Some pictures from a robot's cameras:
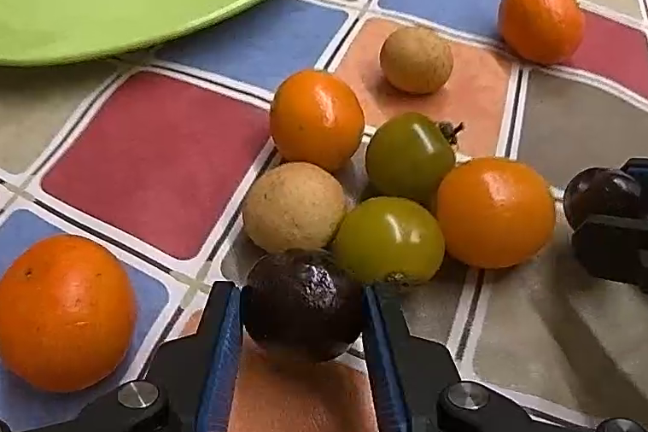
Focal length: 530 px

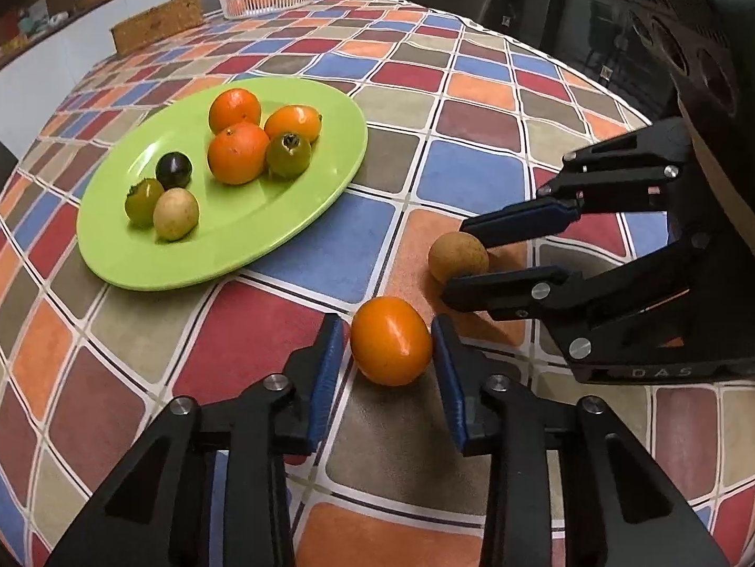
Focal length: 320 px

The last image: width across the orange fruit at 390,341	2.9 cm
